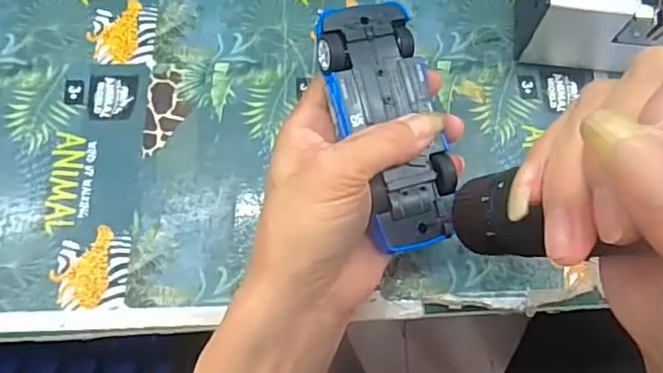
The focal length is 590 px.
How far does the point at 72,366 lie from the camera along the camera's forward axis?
951 mm

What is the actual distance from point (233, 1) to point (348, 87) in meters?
0.134

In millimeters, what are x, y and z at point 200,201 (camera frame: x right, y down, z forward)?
(-75, 6, 361)

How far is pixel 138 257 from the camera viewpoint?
358mm

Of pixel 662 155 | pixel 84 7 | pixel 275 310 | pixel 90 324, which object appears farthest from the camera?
pixel 84 7

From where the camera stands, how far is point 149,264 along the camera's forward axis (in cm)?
35.6

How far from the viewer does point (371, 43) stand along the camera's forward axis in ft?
0.992

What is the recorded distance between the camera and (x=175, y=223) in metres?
0.360

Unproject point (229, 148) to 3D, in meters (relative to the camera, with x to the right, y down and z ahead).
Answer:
(-0.060, -0.024, 0.366)

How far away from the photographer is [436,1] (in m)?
0.374

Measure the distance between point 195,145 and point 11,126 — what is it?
0.110 metres

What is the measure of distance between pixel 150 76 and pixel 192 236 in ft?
0.343

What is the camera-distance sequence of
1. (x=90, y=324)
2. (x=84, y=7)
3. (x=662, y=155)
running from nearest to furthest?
(x=662, y=155), (x=90, y=324), (x=84, y=7)

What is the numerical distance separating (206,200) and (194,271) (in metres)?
0.041

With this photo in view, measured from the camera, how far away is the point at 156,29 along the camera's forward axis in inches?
15.13

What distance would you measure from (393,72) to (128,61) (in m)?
0.178

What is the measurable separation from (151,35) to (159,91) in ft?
0.132

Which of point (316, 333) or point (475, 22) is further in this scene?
point (475, 22)

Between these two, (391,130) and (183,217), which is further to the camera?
(183,217)

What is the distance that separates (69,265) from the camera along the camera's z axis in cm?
35.9

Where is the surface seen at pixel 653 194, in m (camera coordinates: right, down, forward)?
(0.070, 0.002, 0.122)

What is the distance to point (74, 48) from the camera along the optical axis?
1.260 ft

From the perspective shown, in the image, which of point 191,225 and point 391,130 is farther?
point 191,225
